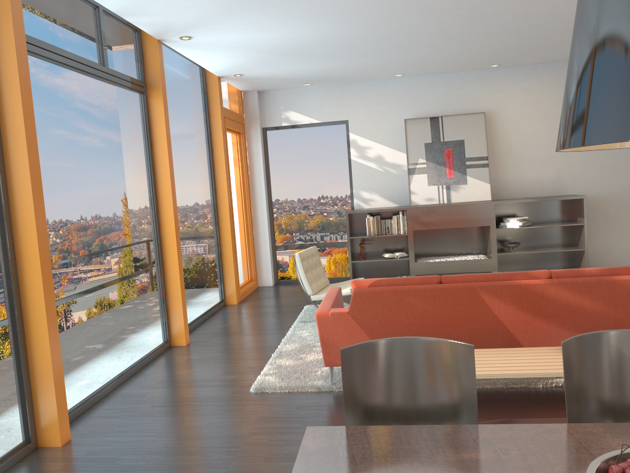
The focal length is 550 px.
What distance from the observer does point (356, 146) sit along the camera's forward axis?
8.67m

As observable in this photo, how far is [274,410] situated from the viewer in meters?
3.88

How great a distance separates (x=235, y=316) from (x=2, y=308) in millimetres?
3734

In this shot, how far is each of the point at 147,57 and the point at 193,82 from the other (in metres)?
1.53

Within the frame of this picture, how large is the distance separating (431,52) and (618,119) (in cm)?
627

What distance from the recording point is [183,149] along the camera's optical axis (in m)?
6.54

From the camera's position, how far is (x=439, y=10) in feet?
17.1

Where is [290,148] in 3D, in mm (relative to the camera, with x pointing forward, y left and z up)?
(8889, 396, 1351)

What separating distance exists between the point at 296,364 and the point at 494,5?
3816 millimetres

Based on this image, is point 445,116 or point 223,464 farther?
point 445,116

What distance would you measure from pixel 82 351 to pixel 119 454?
1096 mm

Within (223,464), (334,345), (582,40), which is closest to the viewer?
(582,40)

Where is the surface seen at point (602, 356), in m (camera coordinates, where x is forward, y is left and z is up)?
(1.96, -1.03, -0.45)

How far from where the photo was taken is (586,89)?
112 centimetres

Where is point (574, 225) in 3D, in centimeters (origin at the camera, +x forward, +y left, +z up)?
(769, -366, 9)

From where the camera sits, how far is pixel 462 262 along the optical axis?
7.94m

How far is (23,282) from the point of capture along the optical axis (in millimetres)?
3477

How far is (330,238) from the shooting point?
8934mm

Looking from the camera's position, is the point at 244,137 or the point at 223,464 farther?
the point at 244,137

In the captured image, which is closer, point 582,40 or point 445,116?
point 582,40

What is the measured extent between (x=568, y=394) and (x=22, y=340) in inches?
125

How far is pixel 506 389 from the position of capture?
13.0 feet

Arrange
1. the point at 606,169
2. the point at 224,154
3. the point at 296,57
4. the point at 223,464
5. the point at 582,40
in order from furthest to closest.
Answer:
1. the point at 606,169
2. the point at 224,154
3. the point at 296,57
4. the point at 223,464
5. the point at 582,40
